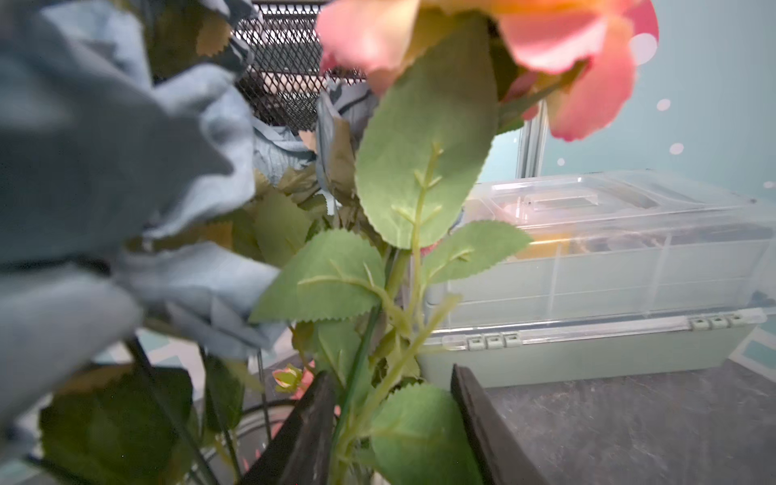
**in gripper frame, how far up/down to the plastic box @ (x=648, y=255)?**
2.1 inches down.

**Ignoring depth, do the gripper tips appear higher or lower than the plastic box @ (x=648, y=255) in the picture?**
Lower.

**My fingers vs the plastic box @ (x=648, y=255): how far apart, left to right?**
10.3 inches to the right.

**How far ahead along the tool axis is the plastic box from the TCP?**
6.9 inches.

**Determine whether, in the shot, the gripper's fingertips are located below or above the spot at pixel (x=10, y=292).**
Below.

